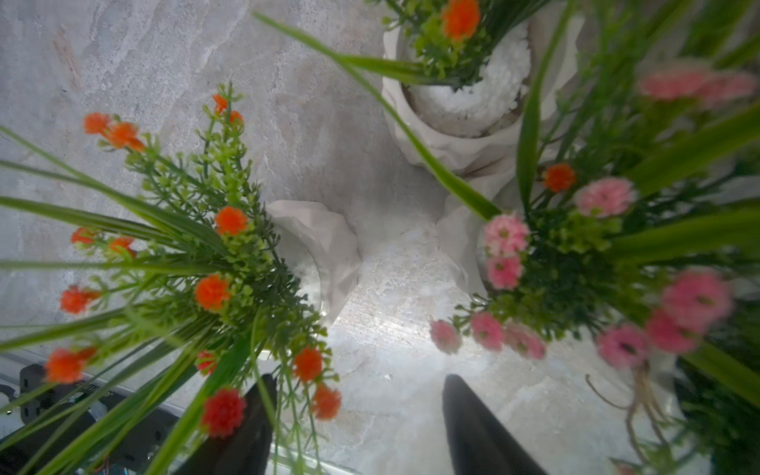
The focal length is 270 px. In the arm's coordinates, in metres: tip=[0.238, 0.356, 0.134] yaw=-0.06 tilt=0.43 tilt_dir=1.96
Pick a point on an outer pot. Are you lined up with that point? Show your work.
Outer pot: pixel (463, 155)
Spot straight below the gripper: (395, 291)
Offset right in the image ≈ 0.038 m
Offset up in the image ≈ 0.085 m
Image right, in the arm's axes = (cos(yaw), sin(yaw)) = (cos(-0.06), sin(-0.06)) = (0.998, -0.060)
Image up, in the arm's axes = (-sin(yaw), cos(yaw)) = (0.060, 0.998)
Move = offset right * image right + offset up * image up = 0.038 * (0.998, -0.060) + 0.085 * (0.060, 0.998) = (0.043, 0.083) m
Goal = tip + move = (0.238, 0.356) + (0.043, 0.083) = (0.281, 0.439) m
Distance to move = sqrt(0.043^2 + 0.083^2) = 0.093 m
Lined up (within 0.02 m)? 0.093 >= 0.02, so no
